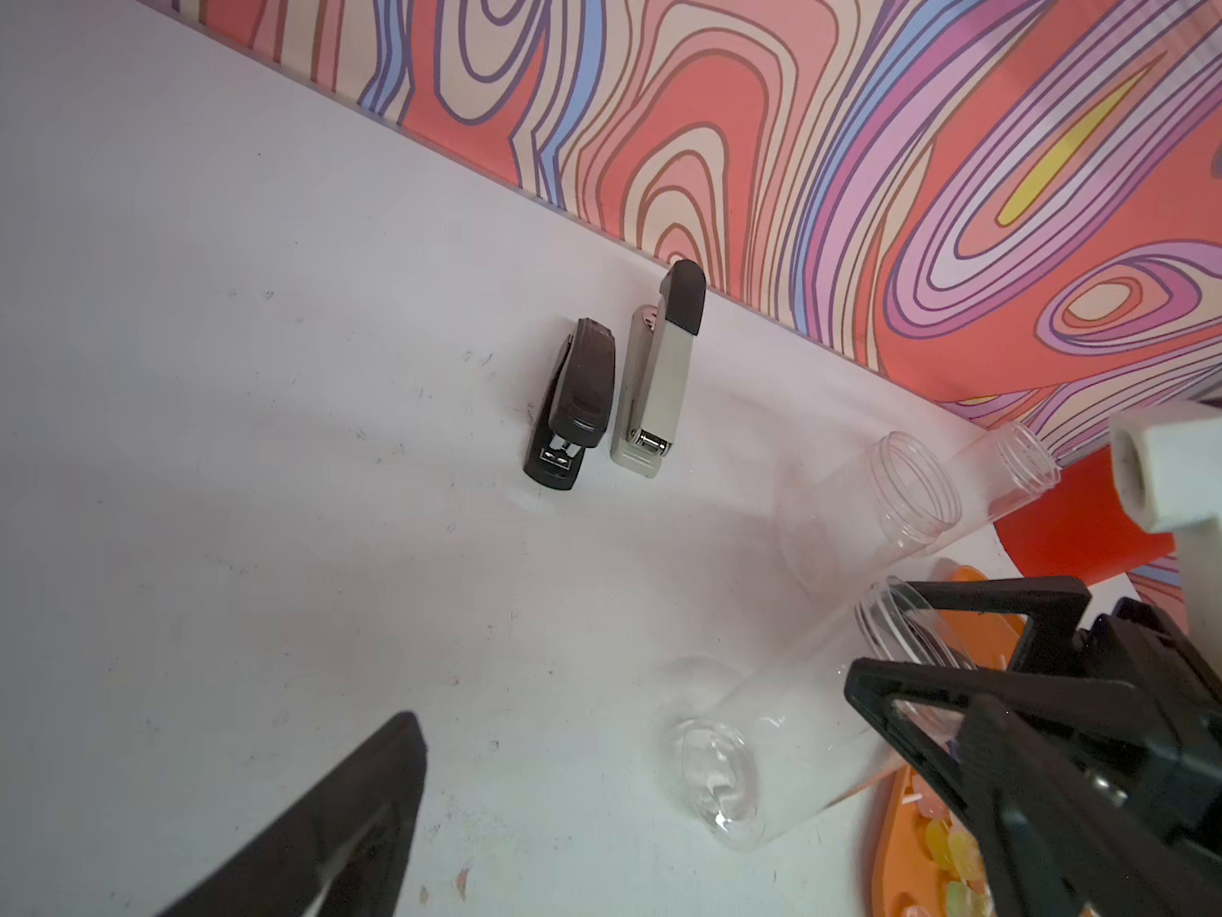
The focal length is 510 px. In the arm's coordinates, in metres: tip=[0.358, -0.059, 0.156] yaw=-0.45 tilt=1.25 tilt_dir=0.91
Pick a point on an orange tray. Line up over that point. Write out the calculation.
Orange tray: pixel (887, 841)
Where the gripper would land: (464, 833)
Error right in the image ≈ 0.212 m
Error up in the image ≈ 0.008 m
Image right, in the arm's axes = (cos(yaw), sin(yaw)) = (cos(-0.45), sin(-0.45)) = (0.900, -0.435)
Image up, in the arm's axes = (-sin(yaw), cos(yaw)) = (0.435, 0.900)
Move = error right × image right + error up × image up = 0.212 × (0.900, -0.435) + 0.008 × (0.435, 0.900) = (0.194, -0.085) m
New position = tip + move = (0.358, -0.059) + (0.194, -0.085) = (0.552, -0.144) m
Distance to move = √(0.194² + (-0.085)²) = 0.212 m
Lined up already (within 0.02 m)? 0.212 ≥ 0.02, so no
